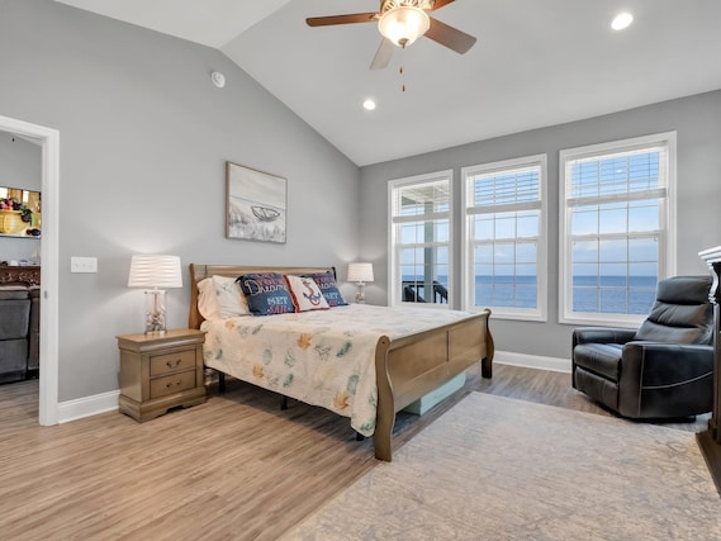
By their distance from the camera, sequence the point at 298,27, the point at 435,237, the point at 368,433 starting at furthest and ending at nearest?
the point at 435,237
the point at 298,27
the point at 368,433

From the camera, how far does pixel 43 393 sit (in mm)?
2859

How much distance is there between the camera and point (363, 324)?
2911 millimetres

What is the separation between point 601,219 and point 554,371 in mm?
1826

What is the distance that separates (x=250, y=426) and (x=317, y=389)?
67cm

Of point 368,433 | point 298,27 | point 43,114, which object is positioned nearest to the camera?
point 368,433

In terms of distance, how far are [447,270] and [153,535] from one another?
4.25 m

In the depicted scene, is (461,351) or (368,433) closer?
(368,433)

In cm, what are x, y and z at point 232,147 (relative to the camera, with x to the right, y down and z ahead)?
(-142, -137, 415)

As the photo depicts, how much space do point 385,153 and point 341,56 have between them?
6.03 ft

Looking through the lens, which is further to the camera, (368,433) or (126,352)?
(126,352)

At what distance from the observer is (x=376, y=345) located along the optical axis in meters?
2.26

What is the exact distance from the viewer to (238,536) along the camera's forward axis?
162 centimetres

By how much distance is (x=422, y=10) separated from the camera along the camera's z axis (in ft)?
6.65

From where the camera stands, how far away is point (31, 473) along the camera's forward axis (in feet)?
7.11

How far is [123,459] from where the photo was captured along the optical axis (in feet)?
7.59

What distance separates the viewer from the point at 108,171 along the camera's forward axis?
320cm

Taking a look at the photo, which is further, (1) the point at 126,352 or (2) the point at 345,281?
(2) the point at 345,281

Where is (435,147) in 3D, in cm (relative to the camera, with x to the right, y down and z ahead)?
(106, -172, 512)

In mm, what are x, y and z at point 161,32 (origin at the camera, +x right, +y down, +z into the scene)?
(-1852, -2225, 3507)

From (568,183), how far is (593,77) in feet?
3.76

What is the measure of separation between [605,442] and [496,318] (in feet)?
7.68

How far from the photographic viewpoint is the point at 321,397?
2.54m
